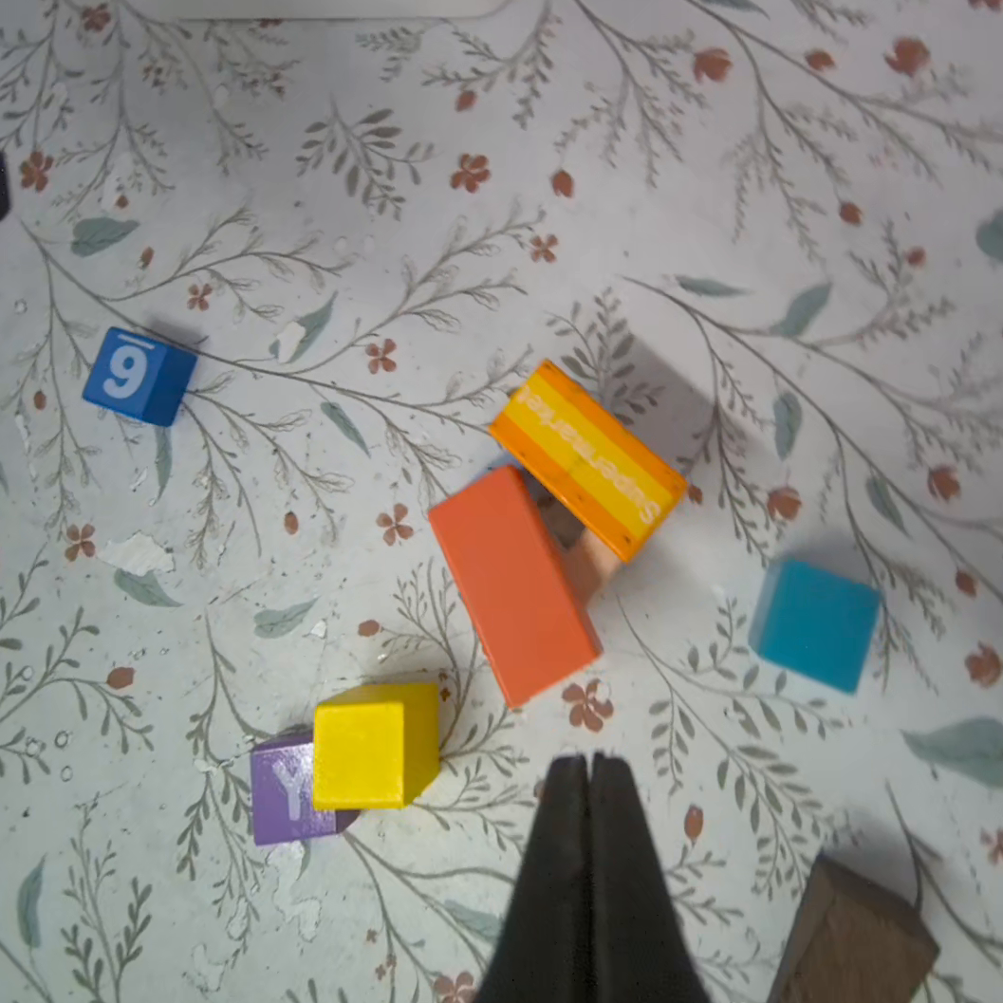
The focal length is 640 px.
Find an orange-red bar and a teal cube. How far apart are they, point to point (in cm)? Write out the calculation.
Orange-red bar: at (515, 584), depth ≈ 18.5 cm
Teal cube: at (817, 622), depth ≈ 18.6 cm
Offset across the image ≈ 8.9 cm
Depth offset = 18.6 - 18.5 = 0.1 cm
Total distance = sqrt(offset across the image^2 + depth offset^2) = sqrt(8.9^2 + 0.1^2) = 8.9 cm
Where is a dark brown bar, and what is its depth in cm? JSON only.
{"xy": [850, 937], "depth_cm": 17.8}
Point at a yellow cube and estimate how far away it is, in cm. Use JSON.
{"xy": [373, 745], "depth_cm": 19.6}
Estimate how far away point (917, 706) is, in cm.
20.5
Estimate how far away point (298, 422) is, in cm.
25.1
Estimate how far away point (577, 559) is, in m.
0.199
